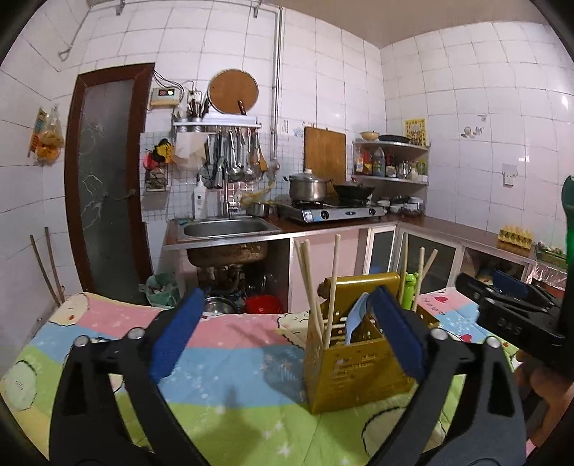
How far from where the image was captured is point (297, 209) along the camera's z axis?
1269mm

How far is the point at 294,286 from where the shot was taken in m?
1.236

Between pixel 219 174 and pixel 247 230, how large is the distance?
351 millimetres

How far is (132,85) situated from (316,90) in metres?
1.469

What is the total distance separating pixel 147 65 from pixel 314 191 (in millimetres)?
1490

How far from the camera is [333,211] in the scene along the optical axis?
51.52 inches

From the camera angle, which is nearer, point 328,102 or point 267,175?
point 267,175

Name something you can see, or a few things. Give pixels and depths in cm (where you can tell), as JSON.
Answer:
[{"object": "light blue spoon", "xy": [356, 317], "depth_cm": 25.6}, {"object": "steel sink", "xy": [226, 229]}, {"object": "yellow utensil holder", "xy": [355, 369], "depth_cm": 19.4}, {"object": "brown door", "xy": [104, 179], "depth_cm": 107.5}, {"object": "cartoon-print cloth", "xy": [233, 358], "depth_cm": 30.0}, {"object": "pot", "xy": [309, 188], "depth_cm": 132.9}]

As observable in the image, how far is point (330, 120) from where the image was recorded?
69.06 inches

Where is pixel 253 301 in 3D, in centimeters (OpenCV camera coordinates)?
(-20.8, 45.4, 130.9)

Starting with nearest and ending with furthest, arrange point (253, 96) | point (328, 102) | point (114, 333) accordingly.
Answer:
point (114, 333) → point (253, 96) → point (328, 102)

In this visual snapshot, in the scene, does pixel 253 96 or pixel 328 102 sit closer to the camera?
pixel 253 96

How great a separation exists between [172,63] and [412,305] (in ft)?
5.837

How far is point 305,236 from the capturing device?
1186mm

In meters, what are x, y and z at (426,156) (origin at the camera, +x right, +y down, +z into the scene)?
(1.330, -0.687, 1.729)

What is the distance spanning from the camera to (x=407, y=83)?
1.704 metres

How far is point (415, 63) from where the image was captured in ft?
5.034

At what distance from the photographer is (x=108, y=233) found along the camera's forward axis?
115.8 cm
